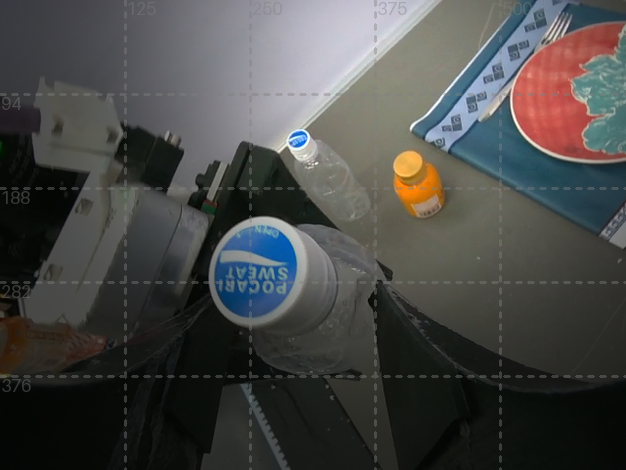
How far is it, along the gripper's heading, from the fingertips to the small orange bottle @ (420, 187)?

30.4cm.

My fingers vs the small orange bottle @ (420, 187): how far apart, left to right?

Right by 15.0cm.

